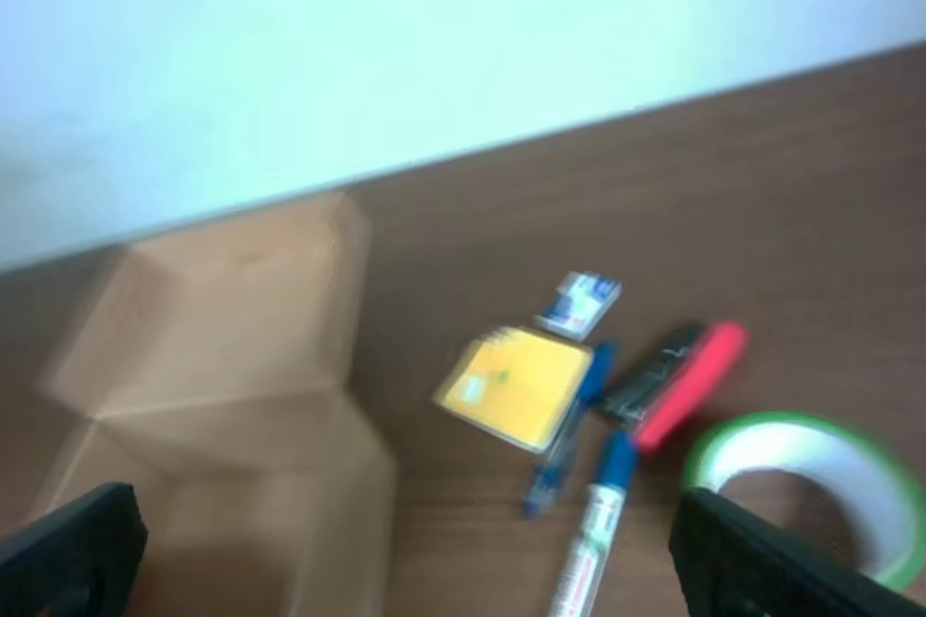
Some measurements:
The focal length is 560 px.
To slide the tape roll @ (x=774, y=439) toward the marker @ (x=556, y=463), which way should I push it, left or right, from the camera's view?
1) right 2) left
2
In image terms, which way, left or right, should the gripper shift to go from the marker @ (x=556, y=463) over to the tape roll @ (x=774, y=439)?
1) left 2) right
2
